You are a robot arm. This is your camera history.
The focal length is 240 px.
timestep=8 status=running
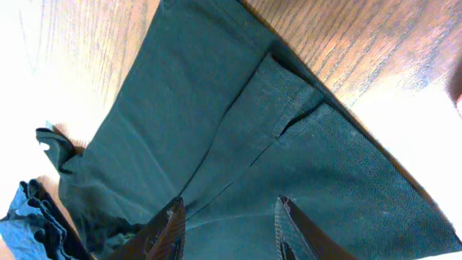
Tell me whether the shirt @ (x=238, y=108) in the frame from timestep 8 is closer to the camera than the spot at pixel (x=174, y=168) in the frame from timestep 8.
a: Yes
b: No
a: Yes

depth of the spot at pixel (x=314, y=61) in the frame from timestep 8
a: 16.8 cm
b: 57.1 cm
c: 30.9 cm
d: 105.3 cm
a: 16.8 cm

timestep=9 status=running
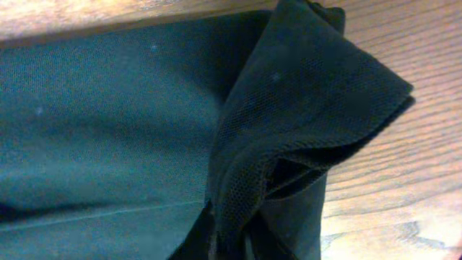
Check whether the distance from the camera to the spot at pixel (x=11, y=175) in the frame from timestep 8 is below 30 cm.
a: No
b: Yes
a: No

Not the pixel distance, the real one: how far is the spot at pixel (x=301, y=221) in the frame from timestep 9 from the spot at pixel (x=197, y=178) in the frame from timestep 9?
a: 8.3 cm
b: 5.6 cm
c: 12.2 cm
a: 8.3 cm

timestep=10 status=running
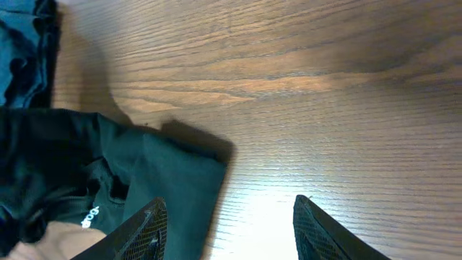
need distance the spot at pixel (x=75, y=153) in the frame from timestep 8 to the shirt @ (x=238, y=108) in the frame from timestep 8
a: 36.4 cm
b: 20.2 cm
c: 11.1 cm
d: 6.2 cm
a: 36.4 cm

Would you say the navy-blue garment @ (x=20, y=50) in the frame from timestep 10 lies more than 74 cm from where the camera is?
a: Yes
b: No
b: No

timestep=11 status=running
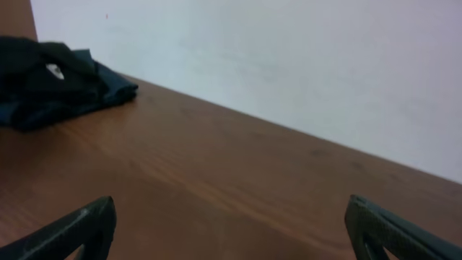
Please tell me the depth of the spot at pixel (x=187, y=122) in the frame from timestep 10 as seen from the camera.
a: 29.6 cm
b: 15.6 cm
a: 29.6 cm

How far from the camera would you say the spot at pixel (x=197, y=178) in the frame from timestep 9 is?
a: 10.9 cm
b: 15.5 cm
b: 15.5 cm

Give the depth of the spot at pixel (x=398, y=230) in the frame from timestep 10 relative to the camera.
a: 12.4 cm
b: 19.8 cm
b: 19.8 cm

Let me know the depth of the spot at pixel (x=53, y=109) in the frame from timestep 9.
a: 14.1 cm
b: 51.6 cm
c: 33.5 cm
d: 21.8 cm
a: 14.1 cm

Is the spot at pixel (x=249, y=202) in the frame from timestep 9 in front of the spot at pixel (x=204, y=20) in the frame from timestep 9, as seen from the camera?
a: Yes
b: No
a: Yes

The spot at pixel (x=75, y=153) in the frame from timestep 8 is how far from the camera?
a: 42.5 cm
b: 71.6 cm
a: 42.5 cm

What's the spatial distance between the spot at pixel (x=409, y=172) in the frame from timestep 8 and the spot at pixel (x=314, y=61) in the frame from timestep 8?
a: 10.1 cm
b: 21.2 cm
a: 10.1 cm

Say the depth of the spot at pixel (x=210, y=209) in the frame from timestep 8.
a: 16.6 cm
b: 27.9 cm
b: 27.9 cm

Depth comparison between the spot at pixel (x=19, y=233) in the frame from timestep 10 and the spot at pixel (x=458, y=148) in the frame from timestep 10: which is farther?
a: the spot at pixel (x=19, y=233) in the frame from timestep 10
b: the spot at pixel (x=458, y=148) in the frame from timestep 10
a: the spot at pixel (x=19, y=233) in the frame from timestep 10

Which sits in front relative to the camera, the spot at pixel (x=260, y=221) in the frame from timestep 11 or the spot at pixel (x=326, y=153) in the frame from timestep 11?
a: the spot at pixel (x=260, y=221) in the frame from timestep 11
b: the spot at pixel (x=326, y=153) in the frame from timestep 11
a: the spot at pixel (x=260, y=221) in the frame from timestep 11

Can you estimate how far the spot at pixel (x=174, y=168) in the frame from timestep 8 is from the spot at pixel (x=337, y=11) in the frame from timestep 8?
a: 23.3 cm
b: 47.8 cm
a: 23.3 cm

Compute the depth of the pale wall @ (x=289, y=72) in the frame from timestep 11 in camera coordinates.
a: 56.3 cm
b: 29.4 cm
a: 56.3 cm

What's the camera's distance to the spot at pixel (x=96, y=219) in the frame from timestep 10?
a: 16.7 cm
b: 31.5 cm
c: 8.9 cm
b: 31.5 cm

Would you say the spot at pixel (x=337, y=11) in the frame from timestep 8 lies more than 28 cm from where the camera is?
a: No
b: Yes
a: No

